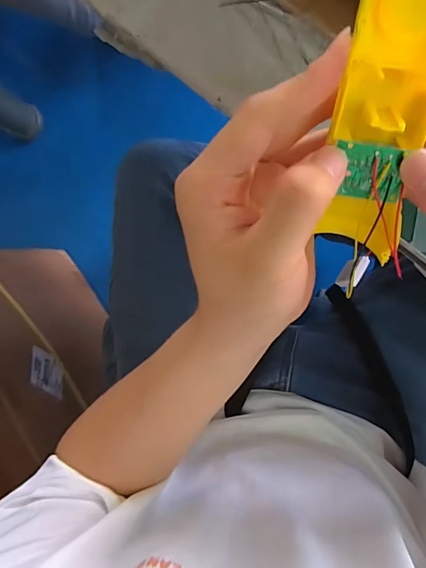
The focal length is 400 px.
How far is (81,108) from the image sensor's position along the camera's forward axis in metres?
1.155

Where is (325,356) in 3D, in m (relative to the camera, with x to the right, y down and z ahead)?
(0.139, 0.085, 0.466)

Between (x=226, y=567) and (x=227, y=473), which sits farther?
(x=227, y=473)

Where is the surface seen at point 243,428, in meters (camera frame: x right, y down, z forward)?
(0.036, 0.140, 0.401)

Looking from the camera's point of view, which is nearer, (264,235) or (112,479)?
(264,235)

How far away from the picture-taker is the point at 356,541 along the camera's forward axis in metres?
0.260

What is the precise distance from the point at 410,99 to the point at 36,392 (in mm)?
649

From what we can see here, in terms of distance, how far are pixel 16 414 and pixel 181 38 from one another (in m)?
0.522

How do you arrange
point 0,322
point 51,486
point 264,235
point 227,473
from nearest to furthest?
point 264,235 → point 51,486 → point 227,473 → point 0,322

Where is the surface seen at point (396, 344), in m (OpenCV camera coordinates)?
(0.226, 0.072, 0.454)

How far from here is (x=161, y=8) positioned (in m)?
0.326

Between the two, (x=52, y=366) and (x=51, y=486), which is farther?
(x=52, y=366)

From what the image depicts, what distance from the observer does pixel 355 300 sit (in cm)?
51.8

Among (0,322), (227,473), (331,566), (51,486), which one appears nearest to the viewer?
(331,566)

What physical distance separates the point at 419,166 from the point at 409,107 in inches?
1.11

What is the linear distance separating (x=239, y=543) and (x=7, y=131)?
115.6cm

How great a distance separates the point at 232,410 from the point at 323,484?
0.121 metres

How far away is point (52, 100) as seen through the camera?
1.124 metres

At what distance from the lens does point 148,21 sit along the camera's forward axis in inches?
12.93

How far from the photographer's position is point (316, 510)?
0.968 ft

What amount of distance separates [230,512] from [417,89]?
0.972 ft

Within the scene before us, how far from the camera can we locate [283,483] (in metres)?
0.327

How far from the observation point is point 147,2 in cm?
32.7
